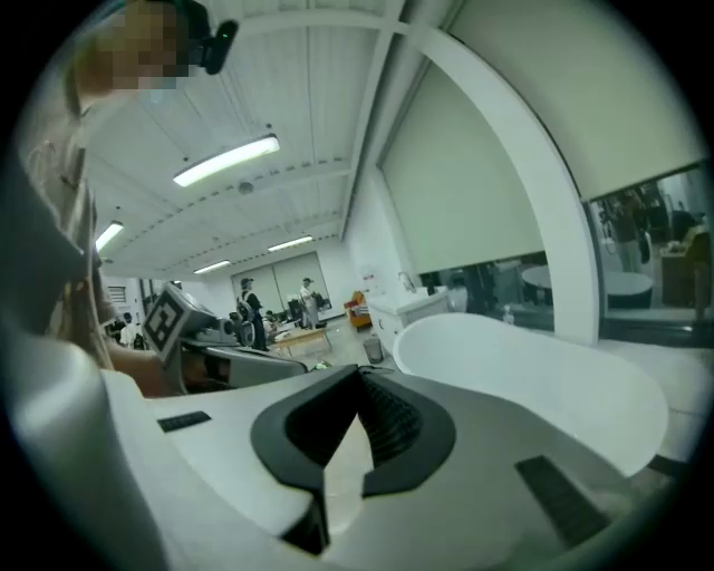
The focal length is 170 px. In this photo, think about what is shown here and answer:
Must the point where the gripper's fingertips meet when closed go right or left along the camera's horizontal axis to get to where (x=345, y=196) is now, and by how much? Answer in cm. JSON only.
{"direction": "left", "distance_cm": 24.8}

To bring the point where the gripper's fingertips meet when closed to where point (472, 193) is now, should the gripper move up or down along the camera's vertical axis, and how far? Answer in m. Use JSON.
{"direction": "up", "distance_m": 0.655}

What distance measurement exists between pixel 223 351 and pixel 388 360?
2122mm

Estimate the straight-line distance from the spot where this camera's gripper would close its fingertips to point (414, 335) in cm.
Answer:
103.9

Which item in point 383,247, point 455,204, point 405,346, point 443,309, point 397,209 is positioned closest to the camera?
point 405,346

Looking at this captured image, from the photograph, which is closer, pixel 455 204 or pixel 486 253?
pixel 486 253

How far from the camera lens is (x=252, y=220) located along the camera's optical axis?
9.938 ft

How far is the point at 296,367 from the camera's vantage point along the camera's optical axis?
15.7cm

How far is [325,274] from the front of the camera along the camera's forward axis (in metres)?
5.065

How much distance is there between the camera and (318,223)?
13.076 feet

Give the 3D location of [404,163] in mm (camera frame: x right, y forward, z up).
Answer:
(483, 1524, 1252)

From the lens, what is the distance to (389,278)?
2.491 metres

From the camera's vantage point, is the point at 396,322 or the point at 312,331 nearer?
the point at 396,322

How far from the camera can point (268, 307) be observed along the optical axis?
187.90 inches

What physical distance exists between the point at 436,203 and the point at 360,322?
2.741m

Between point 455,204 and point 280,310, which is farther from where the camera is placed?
point 280,310

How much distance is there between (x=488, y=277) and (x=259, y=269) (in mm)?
5477

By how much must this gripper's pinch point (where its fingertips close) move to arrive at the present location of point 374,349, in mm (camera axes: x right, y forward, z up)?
(205, 1923, -805)

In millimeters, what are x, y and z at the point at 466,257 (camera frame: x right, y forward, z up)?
(853, 1183, 196)

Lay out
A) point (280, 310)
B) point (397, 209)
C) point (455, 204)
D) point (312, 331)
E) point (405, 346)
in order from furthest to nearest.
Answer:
point (280, 310) > point (312, 331) > point (397, 209) > point (455, 204) > point (405, 346)

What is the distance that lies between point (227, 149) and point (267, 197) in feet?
5.036

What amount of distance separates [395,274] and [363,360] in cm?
126.2

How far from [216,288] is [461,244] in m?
6.030

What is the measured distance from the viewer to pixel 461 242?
1194mm

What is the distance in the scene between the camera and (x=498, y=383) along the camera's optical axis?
0.737 metres

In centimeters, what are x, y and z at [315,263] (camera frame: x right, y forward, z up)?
(-134.4, 507.5, 56.1)

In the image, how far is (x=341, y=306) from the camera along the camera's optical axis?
5132 mm
